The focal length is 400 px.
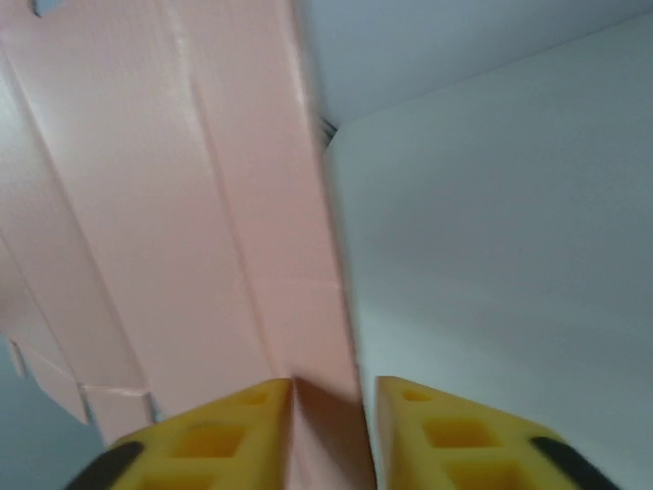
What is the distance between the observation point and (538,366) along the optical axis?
0.270 metres

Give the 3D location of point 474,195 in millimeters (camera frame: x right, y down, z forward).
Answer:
(154, -51, 417)

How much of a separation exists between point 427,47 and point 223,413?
0.595 m

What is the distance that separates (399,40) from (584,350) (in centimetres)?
48.5

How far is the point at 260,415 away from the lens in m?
0.072

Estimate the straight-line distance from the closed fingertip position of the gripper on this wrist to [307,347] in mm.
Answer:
13

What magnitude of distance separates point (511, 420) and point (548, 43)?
52.5 centimetres

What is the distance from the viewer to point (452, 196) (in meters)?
0.444

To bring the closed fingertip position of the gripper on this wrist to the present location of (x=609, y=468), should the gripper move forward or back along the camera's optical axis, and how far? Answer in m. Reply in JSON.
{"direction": "forward", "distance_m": 0.119}

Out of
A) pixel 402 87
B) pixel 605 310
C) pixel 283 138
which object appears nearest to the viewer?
pixel 283 138

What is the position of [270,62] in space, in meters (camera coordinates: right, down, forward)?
(-0.011, -0.035, 0.076)

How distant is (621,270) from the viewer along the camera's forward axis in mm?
265

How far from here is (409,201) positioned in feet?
1.639

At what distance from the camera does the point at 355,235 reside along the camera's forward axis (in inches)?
21.75

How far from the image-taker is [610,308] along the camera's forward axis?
257 mm

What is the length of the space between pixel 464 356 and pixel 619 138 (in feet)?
0.723

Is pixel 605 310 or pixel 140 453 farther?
pixel 605 310

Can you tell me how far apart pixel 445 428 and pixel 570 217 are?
0.999 ft

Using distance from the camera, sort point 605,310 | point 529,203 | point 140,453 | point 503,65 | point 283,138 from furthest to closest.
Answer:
point 503,65
point 529,203
point 605,310
point 283,138
point 140,453

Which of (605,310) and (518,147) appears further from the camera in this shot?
(518,147)

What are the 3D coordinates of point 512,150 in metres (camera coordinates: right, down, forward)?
(0.191, -0.097, 0.412)

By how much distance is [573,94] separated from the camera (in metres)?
0.392

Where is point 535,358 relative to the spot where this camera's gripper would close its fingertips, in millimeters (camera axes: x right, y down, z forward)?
(142, 44, 181)

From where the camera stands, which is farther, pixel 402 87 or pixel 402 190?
pixel 402 87

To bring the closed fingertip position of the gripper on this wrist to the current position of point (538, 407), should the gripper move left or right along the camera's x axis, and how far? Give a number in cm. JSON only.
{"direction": "right", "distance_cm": 13.4}

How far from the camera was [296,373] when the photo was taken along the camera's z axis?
0.100 metres

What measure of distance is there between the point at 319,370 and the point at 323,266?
27 mm
